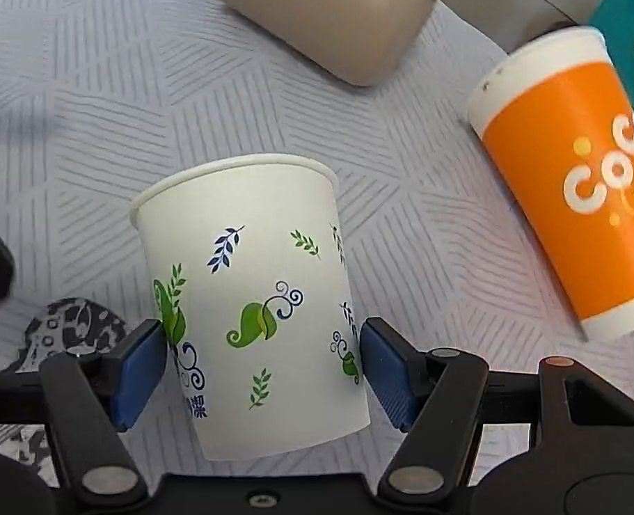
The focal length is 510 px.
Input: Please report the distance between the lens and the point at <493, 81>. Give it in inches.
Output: The camera is separated from the point at <493, 81> by 9.1 in.
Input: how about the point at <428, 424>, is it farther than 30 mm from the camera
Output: Yes
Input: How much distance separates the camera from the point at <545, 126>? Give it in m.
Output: Measured from the camera, the point at <545, 126> is 0.217 m away.
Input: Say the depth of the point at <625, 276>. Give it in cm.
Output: Relative to the camera, the point at <625, 276> sits at a depth of 20.1 cm.
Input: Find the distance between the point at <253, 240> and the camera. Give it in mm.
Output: The camera sees the point at <253, 240> at a depth of 127 mm.
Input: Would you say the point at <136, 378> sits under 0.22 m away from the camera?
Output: Yes
